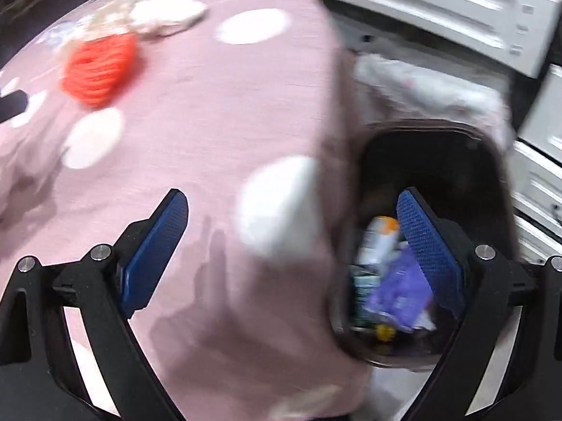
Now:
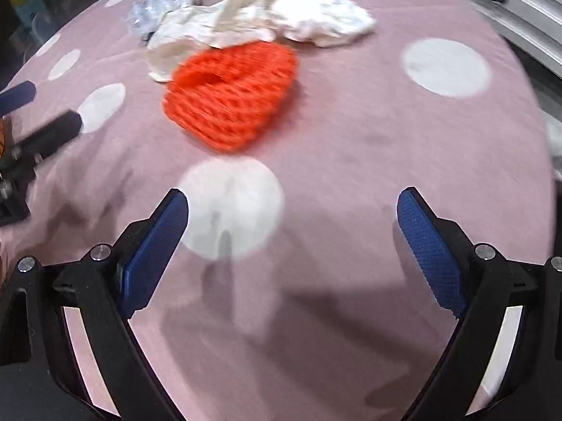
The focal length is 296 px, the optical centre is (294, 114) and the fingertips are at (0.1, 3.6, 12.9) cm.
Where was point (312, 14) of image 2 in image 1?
[158, 13]
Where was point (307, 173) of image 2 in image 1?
[137, 107]
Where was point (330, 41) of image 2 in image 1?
[171, 30]
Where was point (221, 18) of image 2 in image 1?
[92, 23]
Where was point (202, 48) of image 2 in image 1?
[80, 43]
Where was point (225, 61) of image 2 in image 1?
[93, 49]
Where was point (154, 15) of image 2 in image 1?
[65, 37]
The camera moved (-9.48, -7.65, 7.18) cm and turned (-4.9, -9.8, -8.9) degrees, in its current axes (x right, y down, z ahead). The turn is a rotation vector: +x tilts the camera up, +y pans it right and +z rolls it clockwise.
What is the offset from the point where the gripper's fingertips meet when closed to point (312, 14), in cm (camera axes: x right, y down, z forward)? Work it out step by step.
In image 1: (158, 13)
Lens distortion: too large to triangulate
Depth ≈ 21.5 cm
Right of the camera ≈ 1.3 cm
Down from the camera ≈ -7.6 cm
From the fingertips = (right, down, depth) − fingertips = (1.3, -7.6, 21.5) − (0.1, 3.6, 12.9) = (1.2, -11.2, 8.6) cm
Between the fingers? no
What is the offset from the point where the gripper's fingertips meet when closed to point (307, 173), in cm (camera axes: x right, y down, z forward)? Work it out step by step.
In image 1: (137, 107)
Lens distortion: large, but it has little effect on this depth
Without the rotation = (137, 107) rotated by (4.9, 9.8, 8.9) degrees = (200, 64)
Shift in y = 64 − 173 = -109 px
Pixels from centre = 64 − 114 = -50 px
Depth = (focal length × move down − pixels from centre × move ahead) ÷ shift = (296 × (-7.65) − (-50) × 7.18) ÷ (-109) = (-2264.4 − (-359)) ÷ (-109) = -1905.4 ÷ (-109) = 17.5 cm
Right of the camera = (x − centre x) × depth ÷ focal length = (307 − 294) × 17.5 ÷ 296 = 0.8 cm
Down from the camera = (y − centre y) × depth ÷ focal length = (173 − 114) × 17.5 ÷ 296 = 3.5 cm
From the fingertips = (right, down, depth) − fingertips = (0.8, 3.5, 17.5) − (0.1, 3.6, 12.9) = (0.7, -0.1, 4.6) cm
Between the fingers? no
